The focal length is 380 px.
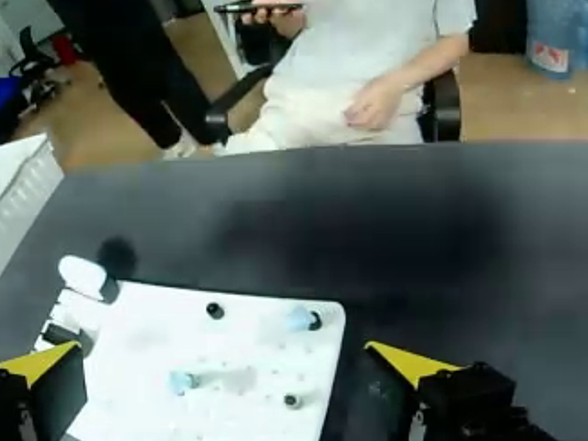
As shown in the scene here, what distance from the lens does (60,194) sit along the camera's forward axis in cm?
51.3

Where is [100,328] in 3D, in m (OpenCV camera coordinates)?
(-0.178, 0.103, 0.316)

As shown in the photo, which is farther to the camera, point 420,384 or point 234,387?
point 234,387

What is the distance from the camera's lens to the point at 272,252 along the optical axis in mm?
335

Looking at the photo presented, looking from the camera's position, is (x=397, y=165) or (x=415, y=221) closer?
(x=415, y=221)

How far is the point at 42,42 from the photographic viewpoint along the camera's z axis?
360.4cm

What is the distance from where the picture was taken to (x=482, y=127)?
4.602ft

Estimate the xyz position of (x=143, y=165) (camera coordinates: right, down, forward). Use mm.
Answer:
(-202, -76, 489)

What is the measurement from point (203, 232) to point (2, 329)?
29.0 centimetres

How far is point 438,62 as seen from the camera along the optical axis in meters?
0.73

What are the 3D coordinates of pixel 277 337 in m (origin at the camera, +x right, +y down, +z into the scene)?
(-0.011, 0.086, 0.273)

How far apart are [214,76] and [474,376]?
8.262ft

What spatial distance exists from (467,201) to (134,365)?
31.6 cm

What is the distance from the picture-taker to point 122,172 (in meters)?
0.50

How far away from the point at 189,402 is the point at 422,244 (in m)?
0.22

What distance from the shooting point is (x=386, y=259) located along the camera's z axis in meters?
0.30

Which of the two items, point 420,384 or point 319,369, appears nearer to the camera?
point 420,384

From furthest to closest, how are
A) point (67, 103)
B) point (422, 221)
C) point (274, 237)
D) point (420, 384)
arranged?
point (67, 103)
point (274, 237)
point (422, 221)
point (420, 384)

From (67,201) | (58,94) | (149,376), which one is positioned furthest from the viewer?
(58,94)

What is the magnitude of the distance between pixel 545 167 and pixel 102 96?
10.500 ft

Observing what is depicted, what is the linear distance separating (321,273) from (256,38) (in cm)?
183.7

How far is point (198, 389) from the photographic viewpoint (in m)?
0.26

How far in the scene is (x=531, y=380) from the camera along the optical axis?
0.21 meters
